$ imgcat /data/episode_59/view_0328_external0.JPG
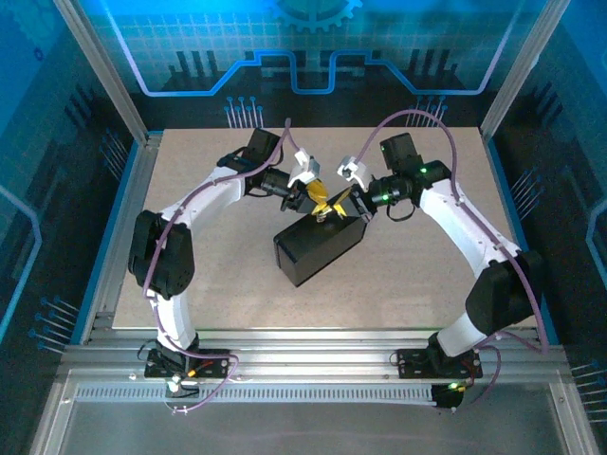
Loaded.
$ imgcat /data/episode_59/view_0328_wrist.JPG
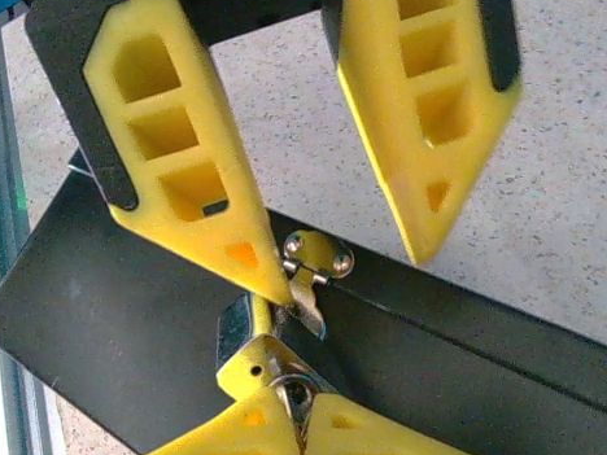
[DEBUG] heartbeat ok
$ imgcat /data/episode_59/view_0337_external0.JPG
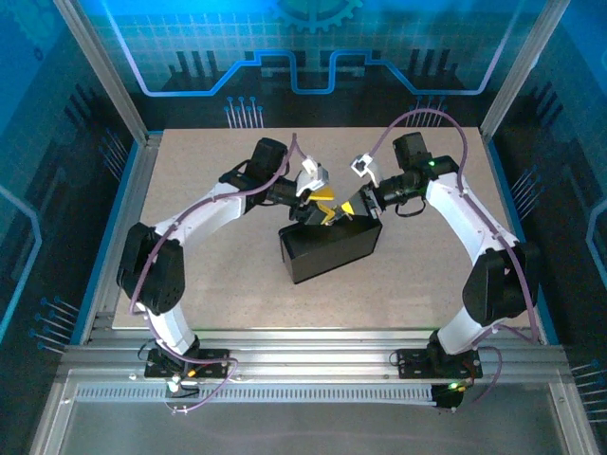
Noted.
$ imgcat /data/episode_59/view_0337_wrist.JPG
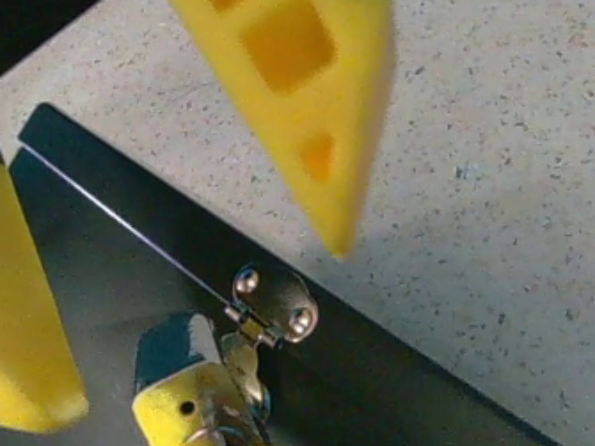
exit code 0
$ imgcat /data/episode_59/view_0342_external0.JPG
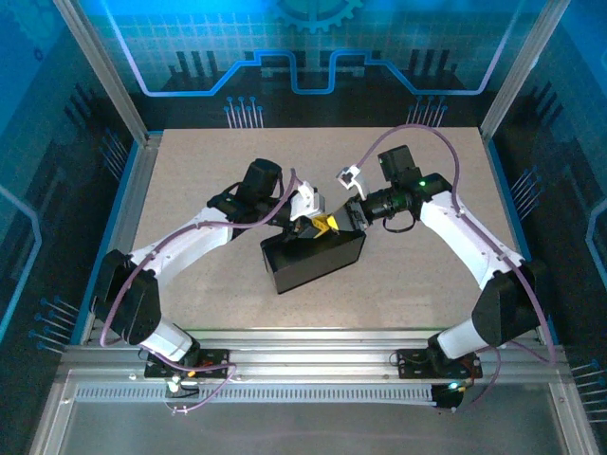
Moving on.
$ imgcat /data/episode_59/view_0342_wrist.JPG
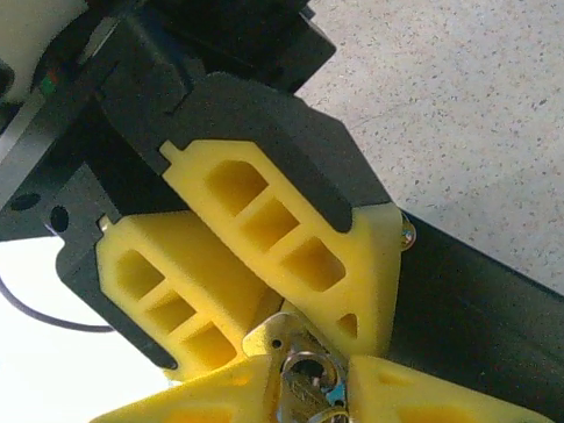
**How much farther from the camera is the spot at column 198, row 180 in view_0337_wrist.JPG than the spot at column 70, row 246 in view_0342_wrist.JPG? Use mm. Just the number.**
301

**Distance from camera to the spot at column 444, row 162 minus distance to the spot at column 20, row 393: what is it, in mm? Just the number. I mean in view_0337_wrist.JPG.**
242

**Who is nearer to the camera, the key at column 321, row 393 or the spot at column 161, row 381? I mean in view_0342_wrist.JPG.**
key at column 321, row 393

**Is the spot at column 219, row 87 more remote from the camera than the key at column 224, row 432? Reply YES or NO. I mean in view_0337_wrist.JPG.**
YES

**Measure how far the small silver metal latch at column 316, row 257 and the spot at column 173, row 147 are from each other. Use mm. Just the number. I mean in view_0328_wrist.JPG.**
54

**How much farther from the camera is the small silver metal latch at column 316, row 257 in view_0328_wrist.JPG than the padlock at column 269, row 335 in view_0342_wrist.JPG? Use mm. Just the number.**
41

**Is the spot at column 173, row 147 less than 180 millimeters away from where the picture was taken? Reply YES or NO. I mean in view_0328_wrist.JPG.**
YES

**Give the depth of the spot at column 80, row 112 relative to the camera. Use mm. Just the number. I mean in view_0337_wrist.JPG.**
484

